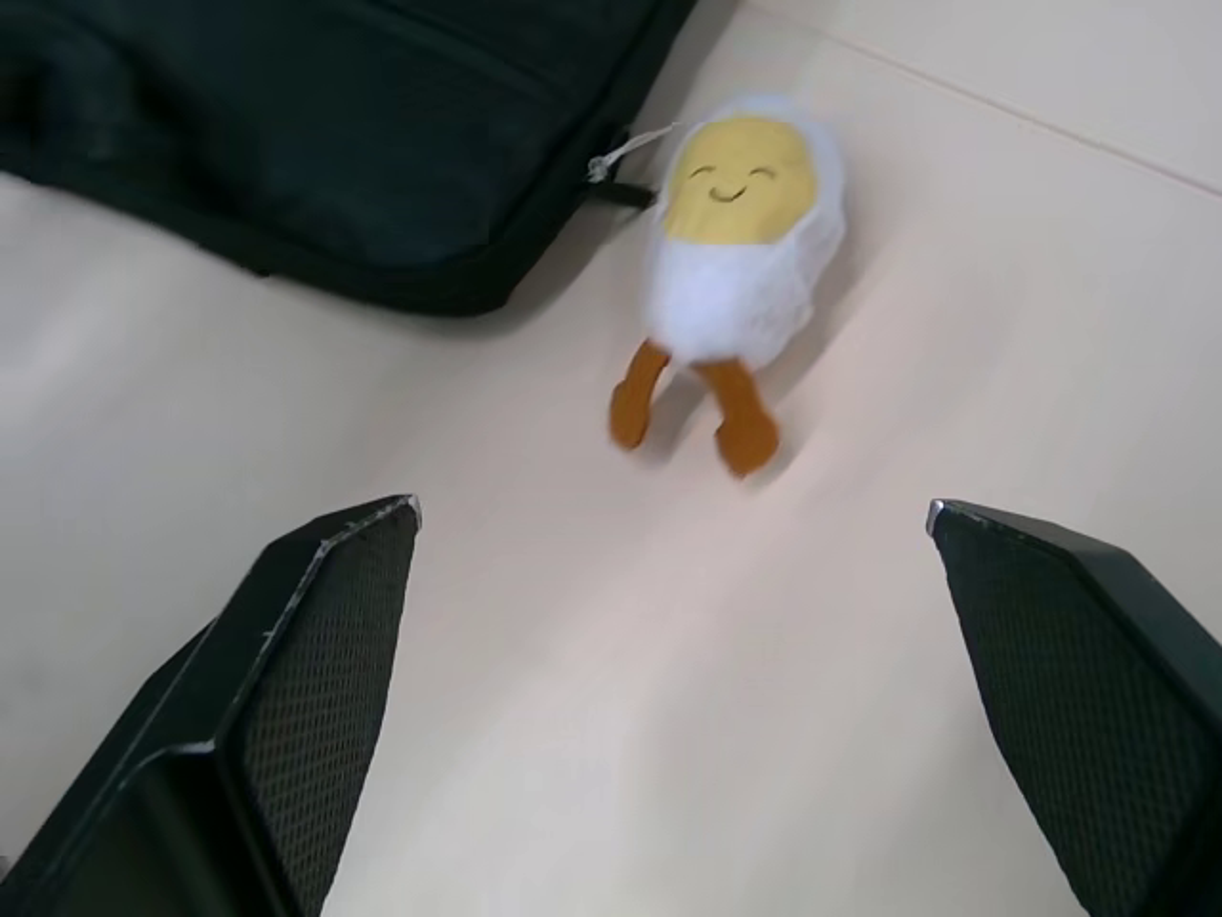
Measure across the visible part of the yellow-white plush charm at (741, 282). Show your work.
Actual size ≈ 4.4 cm
Opposite edges: (653, 261), (812, 299)
Size in the image = √((812 - 653)² + (299 - 261)²) = 163 px
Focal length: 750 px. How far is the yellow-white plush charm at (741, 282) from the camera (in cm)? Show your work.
Distance from the camera = focal length × actual size / size in the image = 750 × 4.4 / 163 = 20.2 cm
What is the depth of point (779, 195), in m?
0.196
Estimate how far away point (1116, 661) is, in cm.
6.7
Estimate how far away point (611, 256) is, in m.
0.228
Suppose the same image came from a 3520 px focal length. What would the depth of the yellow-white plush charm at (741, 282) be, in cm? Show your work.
Distance from the camera = focal length × actual size / size in the image = 3520 × 4.4 / 163 = 95.0 cm
